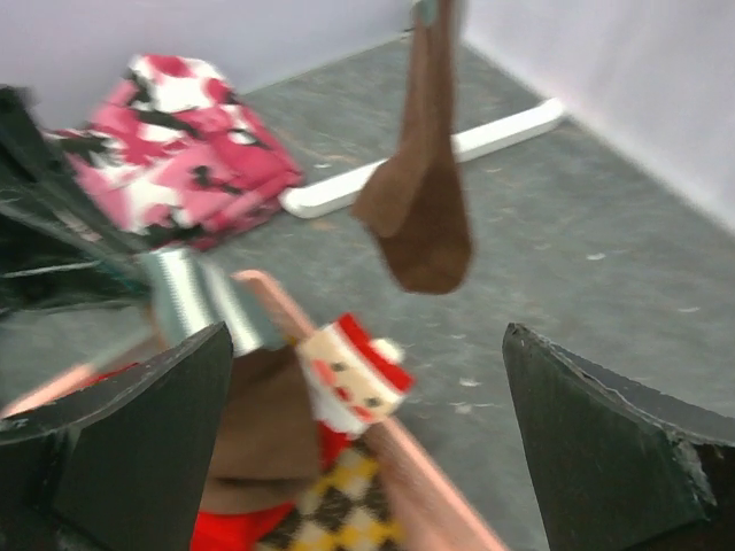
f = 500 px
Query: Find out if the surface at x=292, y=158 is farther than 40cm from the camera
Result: Yes.
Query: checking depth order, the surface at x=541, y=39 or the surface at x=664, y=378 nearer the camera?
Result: surface at x=664, y=378
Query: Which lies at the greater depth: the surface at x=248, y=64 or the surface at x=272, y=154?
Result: surface at x=248, y=64
